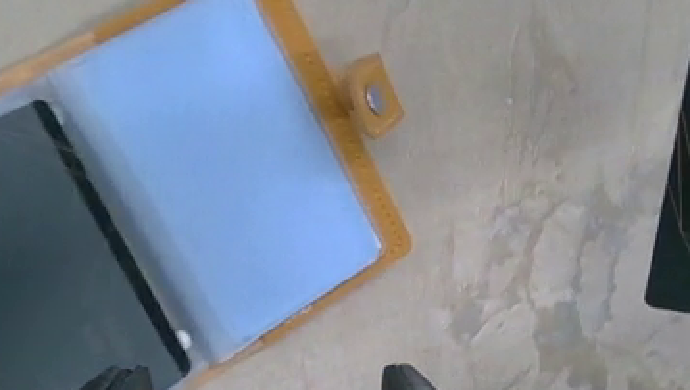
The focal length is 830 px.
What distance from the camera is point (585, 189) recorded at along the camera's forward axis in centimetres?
33.0

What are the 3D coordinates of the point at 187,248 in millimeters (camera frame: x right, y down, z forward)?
(-44, 15, 230)

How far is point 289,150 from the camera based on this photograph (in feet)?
0.80

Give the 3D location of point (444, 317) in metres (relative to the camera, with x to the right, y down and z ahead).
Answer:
(0.035, 0.044, 0.291)

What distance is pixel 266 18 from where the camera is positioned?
24.4 centimetres

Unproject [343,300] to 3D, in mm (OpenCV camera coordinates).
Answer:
(-1, 35, 270)

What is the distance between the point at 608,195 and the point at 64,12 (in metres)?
0.22

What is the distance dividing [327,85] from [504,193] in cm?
9.0

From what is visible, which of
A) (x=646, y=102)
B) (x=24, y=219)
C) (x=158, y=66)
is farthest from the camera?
(x=646, y=102)

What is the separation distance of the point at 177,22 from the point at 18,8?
0.140 feet

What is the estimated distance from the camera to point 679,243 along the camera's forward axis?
0.668ft

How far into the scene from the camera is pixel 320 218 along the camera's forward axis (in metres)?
0.25

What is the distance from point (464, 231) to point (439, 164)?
0.03 m

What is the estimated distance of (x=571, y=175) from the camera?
1.071 ft

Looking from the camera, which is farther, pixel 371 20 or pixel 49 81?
pixel 371 20

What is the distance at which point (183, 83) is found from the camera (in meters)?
0.23

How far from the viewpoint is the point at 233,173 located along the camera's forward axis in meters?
0.24

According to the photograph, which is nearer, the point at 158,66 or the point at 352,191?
the point at 158,66

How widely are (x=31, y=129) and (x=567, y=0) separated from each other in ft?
0.70

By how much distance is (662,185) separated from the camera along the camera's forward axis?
0.35 meters

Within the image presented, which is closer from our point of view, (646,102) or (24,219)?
(24,219)

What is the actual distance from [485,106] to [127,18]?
0.13 metres

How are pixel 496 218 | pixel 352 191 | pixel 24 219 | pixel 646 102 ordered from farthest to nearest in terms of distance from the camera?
pixel 646 102 → pixel 496 218 → pixel 352 191 → pixel 24 219
